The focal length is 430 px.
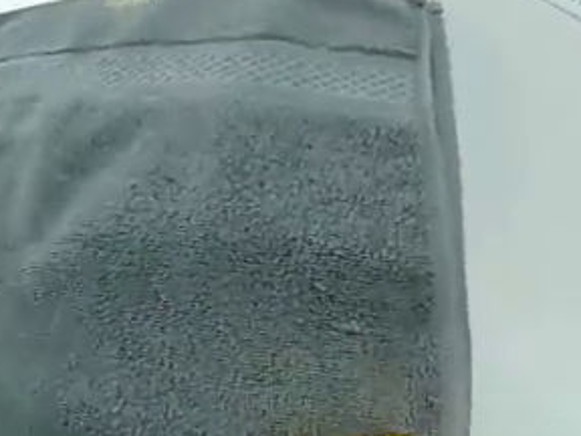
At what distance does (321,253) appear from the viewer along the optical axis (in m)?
0.129

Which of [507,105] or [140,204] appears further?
[507,105]

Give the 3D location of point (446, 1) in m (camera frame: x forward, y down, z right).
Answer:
(0.218, -0.131, 0.087)

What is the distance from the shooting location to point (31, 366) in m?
0.119

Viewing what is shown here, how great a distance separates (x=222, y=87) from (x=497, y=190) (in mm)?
118

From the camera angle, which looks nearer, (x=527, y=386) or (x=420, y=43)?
(x=527, y=386)

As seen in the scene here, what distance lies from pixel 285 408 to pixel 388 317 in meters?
0.040

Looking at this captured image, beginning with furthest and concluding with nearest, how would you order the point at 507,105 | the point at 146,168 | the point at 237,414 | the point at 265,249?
the point at 507,105 → the point at 146,168 → the point at 265,249 → the point at 237,414

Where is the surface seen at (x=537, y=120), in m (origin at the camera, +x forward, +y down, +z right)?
(0.169, -0.048, 0.112)

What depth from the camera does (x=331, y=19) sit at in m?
0.187

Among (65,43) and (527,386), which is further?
(65,43)

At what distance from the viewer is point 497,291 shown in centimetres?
13.2

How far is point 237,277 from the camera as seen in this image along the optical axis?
129 millimetres

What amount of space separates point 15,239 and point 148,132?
0.071 m

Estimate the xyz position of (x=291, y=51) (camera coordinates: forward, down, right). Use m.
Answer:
(0.177, -0.073, -0.002)

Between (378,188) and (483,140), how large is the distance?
2.42 inches

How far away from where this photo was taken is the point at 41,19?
0.238 metres

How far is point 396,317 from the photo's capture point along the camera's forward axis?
11.8 centimetres

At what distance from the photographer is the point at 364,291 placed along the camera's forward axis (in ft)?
0.403

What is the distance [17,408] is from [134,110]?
125mm

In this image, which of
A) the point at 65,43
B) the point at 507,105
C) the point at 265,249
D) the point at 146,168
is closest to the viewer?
the point at 265,249

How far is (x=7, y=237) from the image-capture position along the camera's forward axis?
0.488 ft
